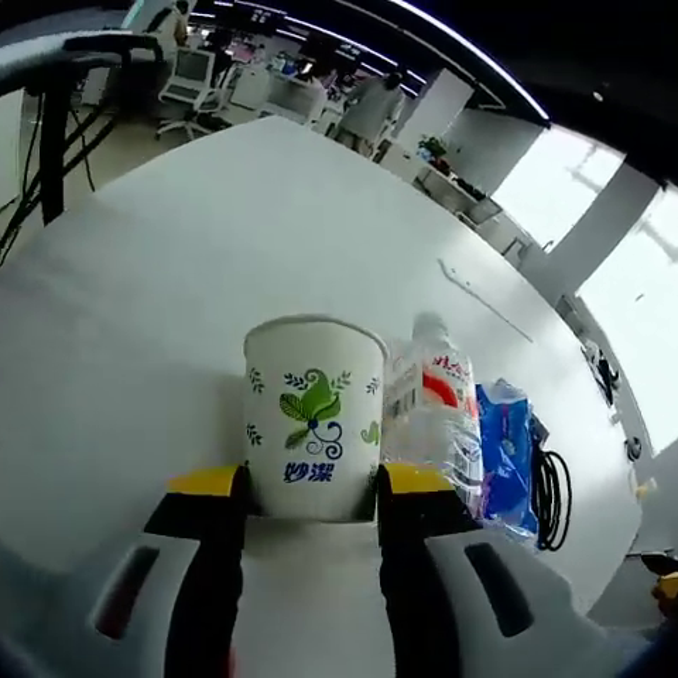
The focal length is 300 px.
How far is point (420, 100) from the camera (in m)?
3.915
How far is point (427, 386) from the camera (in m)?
0.163
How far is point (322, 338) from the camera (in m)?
0.113
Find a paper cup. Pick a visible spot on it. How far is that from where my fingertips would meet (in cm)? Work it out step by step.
Where the fingertips would meet: pixel (305, 451), depth ~ 12.4 cm
Paper cup: pixel (312, 366), depth ~ 10.8 cm
Forward = object depth - fingertip depth = 10.8 - 12.4 = -1.6 cm
Right of the fingertips ~ 0.3 cm
Down from the fingertips ~ -3.9 cm
Distance = sqrt(forward**2 + right**2 + down**2) = sqrt((-1.6)**2 + 0.3**2 + (-3.9)**2) = 4.2 cm
